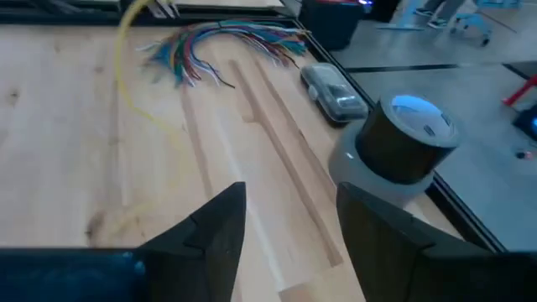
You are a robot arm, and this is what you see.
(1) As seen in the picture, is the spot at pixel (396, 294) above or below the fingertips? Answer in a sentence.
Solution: The spot at pixel (396, 294) appears below the fingertips in the picture.
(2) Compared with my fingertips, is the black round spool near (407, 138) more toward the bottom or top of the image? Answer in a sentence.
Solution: The black round spool near (407, 138) is nearer the top of the image than the fingertips.
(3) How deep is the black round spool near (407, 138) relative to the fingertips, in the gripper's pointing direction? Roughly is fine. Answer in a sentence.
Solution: The approach-axis offset between the TCP and the black round spool near (407, 138) is 18 cm.
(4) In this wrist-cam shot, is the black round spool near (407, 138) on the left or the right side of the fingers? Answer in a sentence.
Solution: With the gripper as reference, the black round spool near (407, 138) sits to the right.
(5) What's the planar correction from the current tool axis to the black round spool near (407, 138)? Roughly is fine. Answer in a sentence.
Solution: In the gripper frame, pointing the fingers straight at the black round spool near (407, 138) calls for a shift of 14 cm to the right and 4 cm down.
